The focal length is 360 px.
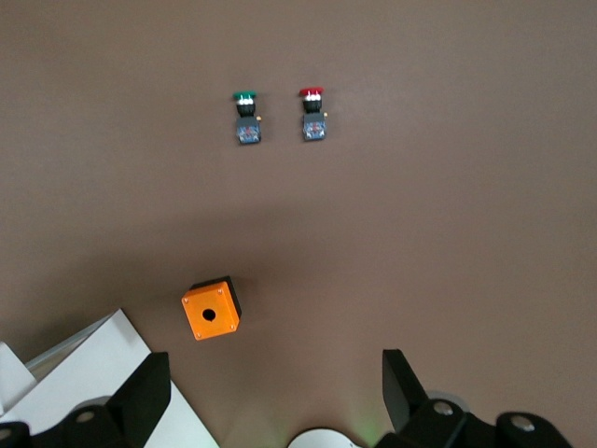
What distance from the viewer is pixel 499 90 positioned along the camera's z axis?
0.576 meters

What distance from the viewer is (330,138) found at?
23.38 inches

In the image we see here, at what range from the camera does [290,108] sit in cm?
58.5

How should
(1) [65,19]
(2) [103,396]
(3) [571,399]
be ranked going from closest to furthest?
(2) [103,396]
(1) [65,19]
(3) [571,399]

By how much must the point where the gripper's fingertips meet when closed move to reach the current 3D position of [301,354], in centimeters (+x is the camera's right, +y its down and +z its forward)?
(1.3, 18.1, 51.2)

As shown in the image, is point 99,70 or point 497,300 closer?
point 99,70

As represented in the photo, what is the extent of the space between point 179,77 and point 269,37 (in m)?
0.156

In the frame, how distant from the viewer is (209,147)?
598 millimetres

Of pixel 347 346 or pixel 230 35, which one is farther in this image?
pixel 347 346

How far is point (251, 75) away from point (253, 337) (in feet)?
1.500

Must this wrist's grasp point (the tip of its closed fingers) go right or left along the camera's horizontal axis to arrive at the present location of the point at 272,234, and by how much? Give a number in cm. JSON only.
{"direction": "left", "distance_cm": 3.8}

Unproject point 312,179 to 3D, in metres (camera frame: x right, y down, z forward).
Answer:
(0.019, -0.077, 0.608)

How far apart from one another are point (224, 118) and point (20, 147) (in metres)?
0.346

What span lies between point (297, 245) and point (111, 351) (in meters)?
0.345

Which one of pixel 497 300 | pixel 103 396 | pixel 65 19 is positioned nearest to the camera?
pixel 103 396

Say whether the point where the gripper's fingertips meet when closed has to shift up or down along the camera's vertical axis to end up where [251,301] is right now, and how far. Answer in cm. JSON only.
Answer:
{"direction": "down", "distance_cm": 7.9}

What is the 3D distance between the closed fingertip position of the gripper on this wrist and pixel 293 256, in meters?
0.472

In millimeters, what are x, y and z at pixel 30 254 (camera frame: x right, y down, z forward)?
(-480, 51, 634)

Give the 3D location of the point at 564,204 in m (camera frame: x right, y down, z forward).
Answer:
(0.454, -0.035, 0.614)

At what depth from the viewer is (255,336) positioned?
2.192ft

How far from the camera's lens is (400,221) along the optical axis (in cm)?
62.2

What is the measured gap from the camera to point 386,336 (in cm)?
66.7

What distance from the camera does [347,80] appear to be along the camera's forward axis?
0.575 metres

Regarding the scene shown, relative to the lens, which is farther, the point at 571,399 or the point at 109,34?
the point at 571,399

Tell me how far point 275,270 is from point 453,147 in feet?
1.205

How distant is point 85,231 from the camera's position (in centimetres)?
62.7

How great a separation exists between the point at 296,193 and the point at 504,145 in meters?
0.355
